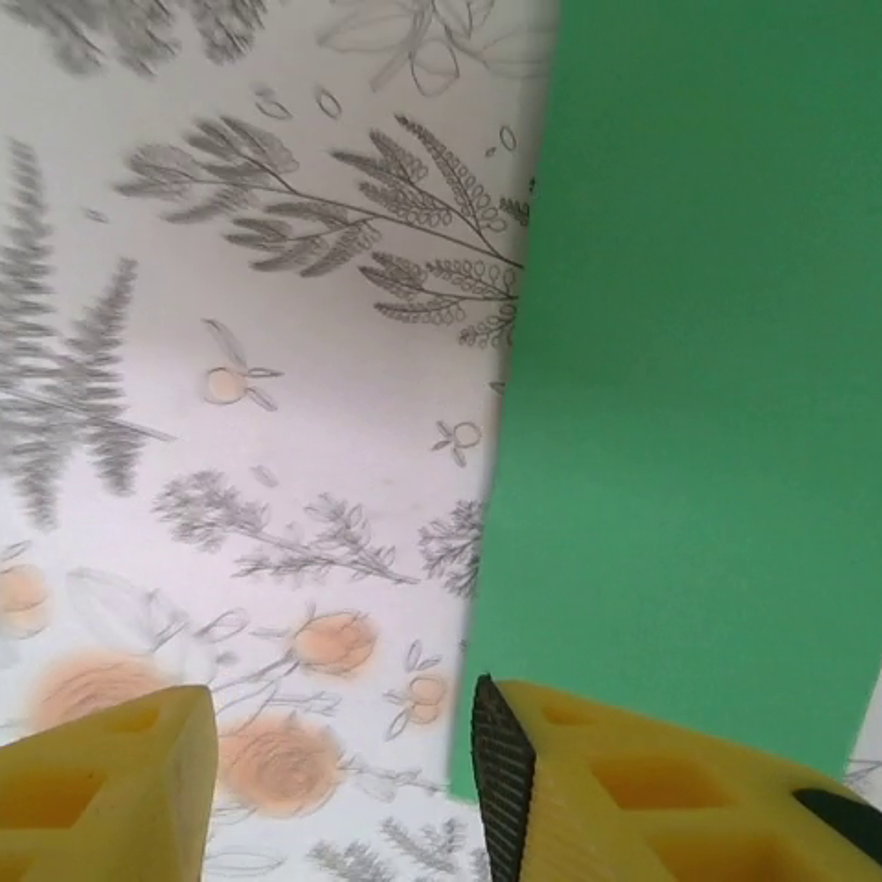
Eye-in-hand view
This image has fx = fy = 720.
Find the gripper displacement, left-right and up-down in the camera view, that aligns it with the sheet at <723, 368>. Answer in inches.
Correction is 3.2 inches right and 0.8 inches up.
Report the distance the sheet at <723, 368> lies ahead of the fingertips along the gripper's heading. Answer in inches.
The sheet at <723, 368>: 2.9 inches.
